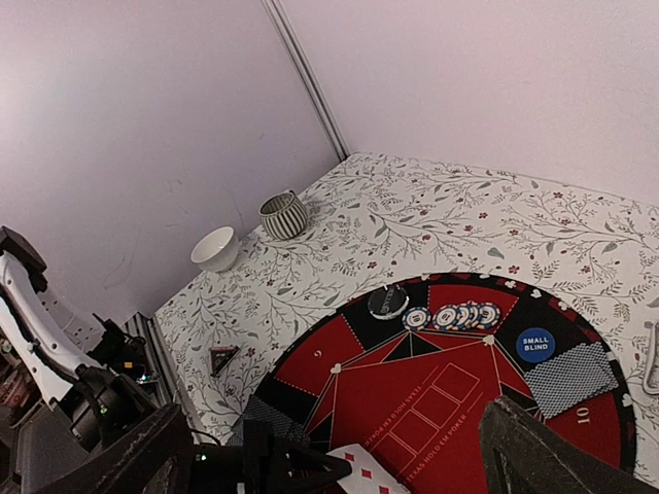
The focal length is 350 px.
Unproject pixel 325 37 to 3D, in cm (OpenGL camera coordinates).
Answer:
(-1.3, 50.6, -75.4)

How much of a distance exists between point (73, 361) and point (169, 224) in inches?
23.69

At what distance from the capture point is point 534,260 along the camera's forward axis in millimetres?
447

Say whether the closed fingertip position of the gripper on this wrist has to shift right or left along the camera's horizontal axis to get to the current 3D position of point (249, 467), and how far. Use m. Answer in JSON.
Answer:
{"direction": "left", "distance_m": 0.066}

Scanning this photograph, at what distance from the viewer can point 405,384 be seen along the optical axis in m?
0.39

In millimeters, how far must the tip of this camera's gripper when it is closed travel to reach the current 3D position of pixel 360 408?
334

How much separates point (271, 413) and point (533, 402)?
12.09 inches

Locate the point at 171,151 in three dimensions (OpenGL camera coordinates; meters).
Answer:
(-0.383, 0.224, -0.764)

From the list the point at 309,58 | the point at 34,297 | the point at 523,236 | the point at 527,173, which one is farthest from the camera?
the point at 309,58

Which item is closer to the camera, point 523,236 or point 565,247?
point 565,247

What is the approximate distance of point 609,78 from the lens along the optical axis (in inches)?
13.98

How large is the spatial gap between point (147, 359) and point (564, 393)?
28.45 inches

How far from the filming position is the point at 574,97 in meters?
0.42

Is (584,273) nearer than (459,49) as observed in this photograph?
Yes

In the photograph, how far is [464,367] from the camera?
37.5cm

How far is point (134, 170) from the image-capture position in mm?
723

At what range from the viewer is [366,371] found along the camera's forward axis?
0.43m

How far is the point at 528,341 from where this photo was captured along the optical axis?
35.8cm

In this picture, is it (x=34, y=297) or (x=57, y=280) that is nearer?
(x=34, y=297)

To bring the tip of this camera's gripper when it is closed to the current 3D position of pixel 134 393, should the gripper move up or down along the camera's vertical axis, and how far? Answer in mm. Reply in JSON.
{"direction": "down", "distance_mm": 84}

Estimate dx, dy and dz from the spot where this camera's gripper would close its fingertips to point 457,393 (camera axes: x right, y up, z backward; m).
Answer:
(0.141, -0.115, -0.262)

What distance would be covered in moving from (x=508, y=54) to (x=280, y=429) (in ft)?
2.11

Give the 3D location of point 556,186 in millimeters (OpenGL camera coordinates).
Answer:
(404, 105, -535)

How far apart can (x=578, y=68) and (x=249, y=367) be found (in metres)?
0.68

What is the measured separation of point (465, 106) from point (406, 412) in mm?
545

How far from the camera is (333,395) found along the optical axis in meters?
0.42

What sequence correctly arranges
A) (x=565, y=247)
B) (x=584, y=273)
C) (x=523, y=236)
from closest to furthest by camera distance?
(x=584, y=273) → (x=565, y=247) → (x=523, y=236)
